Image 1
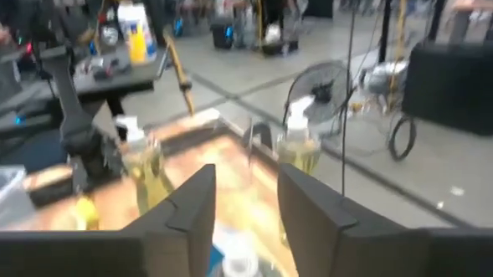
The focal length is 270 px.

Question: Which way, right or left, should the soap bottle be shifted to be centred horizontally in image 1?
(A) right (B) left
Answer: A

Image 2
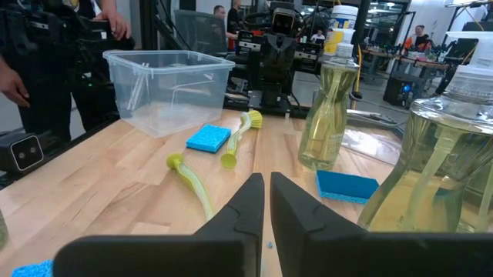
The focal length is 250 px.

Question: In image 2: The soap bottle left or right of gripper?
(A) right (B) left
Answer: A

